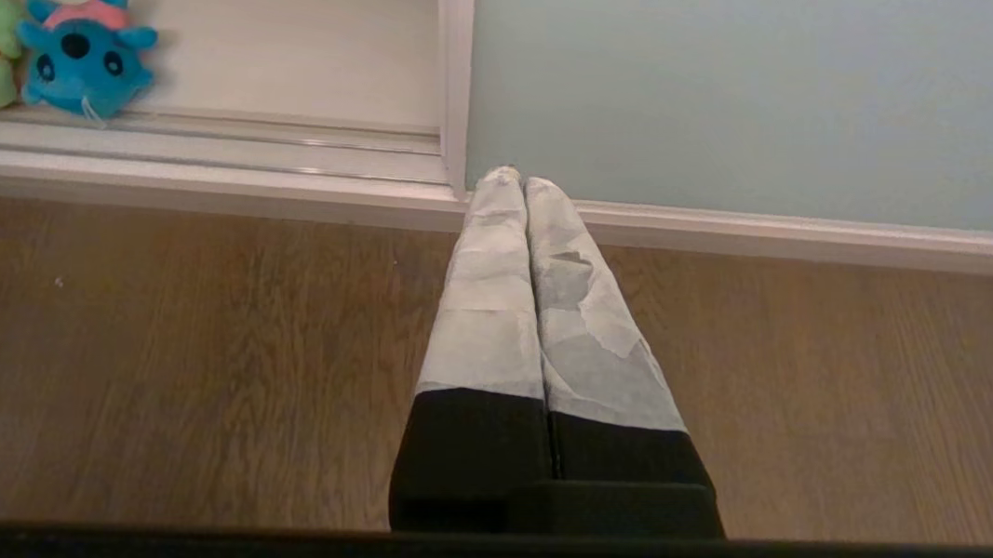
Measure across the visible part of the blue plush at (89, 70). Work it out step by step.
True size ≈ 14.9 cm
Edges: (85, 3), (93, 119)
Apparent size = √((93 - 85)² + (119 - 3)²) = 116 px
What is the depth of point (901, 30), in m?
0.471
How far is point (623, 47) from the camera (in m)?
0.499
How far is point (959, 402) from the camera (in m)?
0.785
